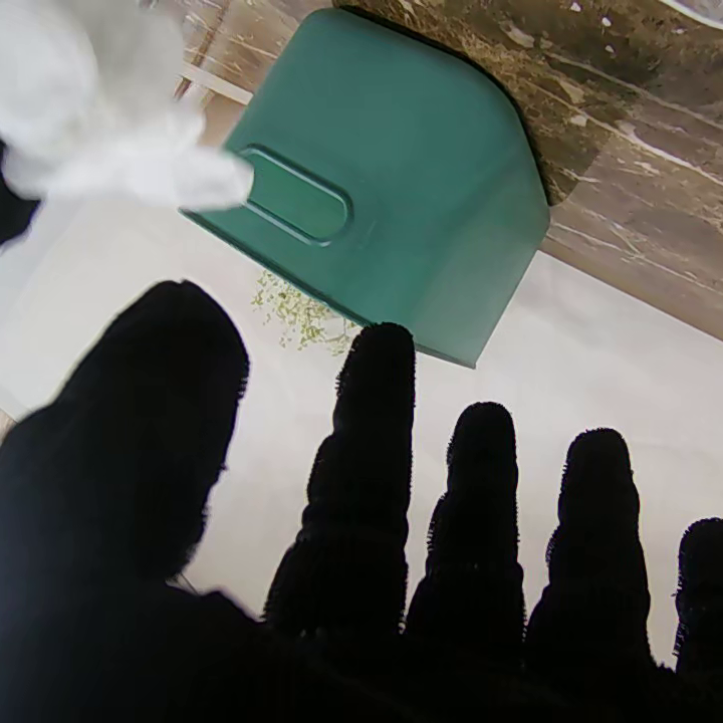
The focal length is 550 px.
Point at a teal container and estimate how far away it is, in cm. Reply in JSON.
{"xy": [390, 217], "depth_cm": 27.8}
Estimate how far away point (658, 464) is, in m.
0.564
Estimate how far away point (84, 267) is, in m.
0.939
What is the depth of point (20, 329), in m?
0.976
